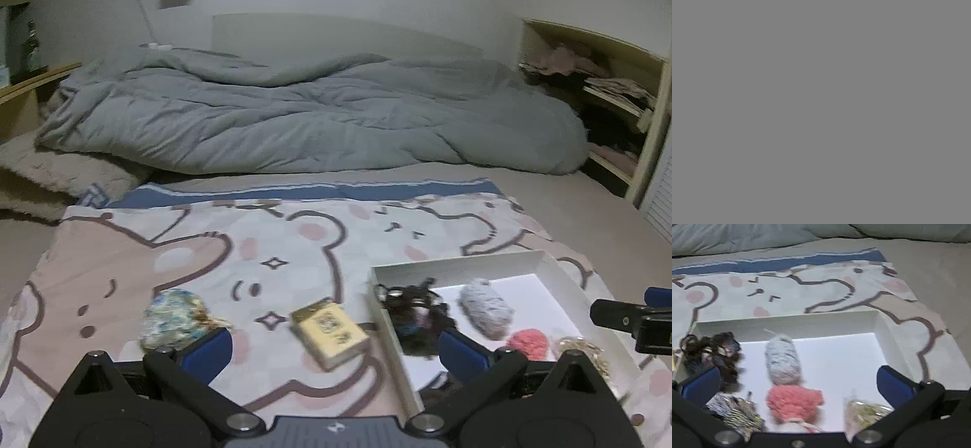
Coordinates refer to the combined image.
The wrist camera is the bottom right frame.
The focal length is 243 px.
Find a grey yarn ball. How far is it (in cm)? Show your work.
Position in the image: (783, 359)
Endpoints: (765, 363), (799, 358)
Apparent span = √((799 − 765)² + (363 − 358)²) = 34 px
Real span ≈ 4.7 cm
Distance = focal length × real span / apparent span = 243 × 4.7 / 34 = 33.6 cm
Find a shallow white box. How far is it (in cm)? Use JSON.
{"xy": [888, 332], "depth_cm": 36.0}
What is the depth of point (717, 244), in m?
0.72
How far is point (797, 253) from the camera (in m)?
0.70
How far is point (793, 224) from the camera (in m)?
0.75
